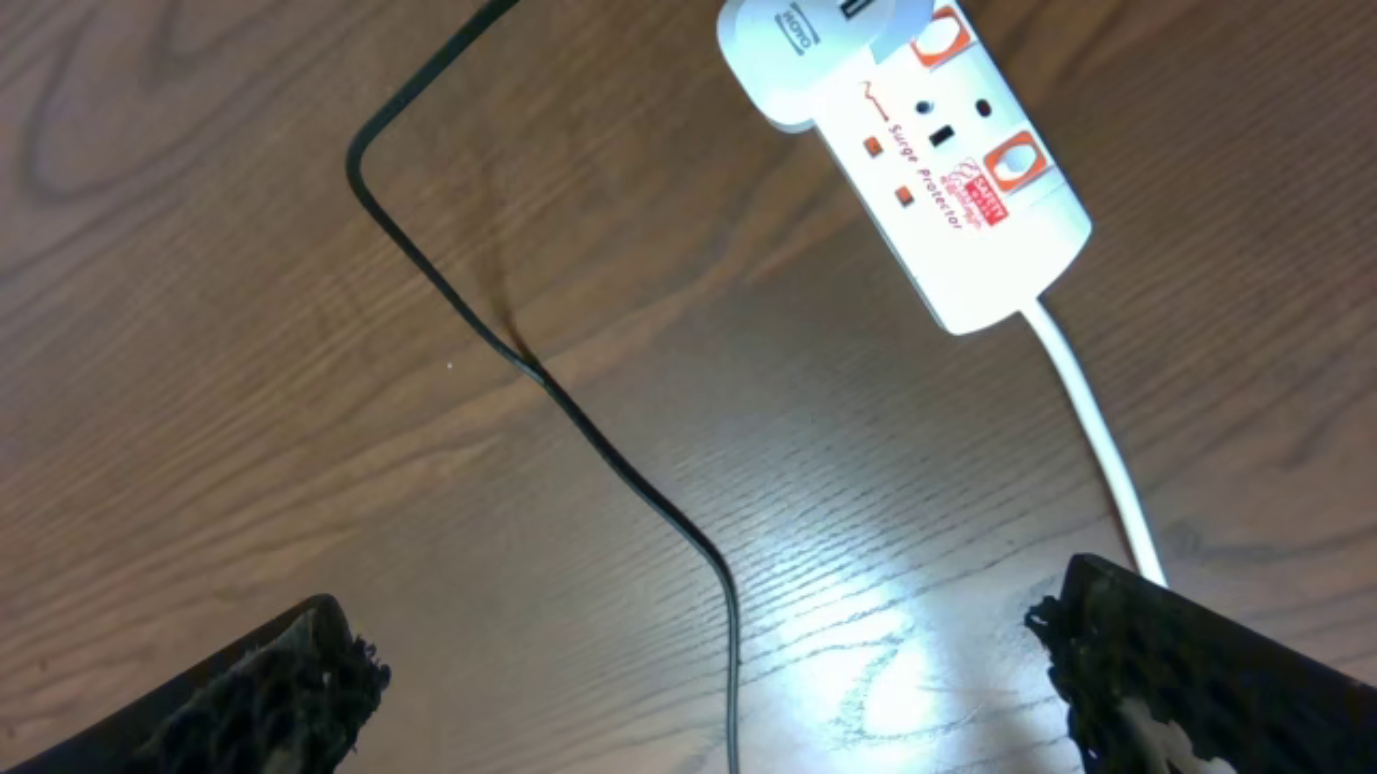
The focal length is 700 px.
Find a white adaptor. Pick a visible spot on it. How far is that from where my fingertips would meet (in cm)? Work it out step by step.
Where the fingertips would meet: pixel (680, 640), depth ~ 9.5 cm
White adaptor: pixel (926, 87), depth ~ 25.6 cm
Forward = object depth - fingertip depth = 25.6 - 9.5 = 16.1 cm
Right of the fingertips ~ 9.0 cm
Down from the fingertips ~ -14.4 cm
Total distance = sqrt(forward**2 + right**2 + down**2) = sqrt(16.1**2 + 9.0**2 + (-14.4)**2) = 23.4 cm
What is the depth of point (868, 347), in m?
0.302
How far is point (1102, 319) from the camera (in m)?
0.283
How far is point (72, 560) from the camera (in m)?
0.412
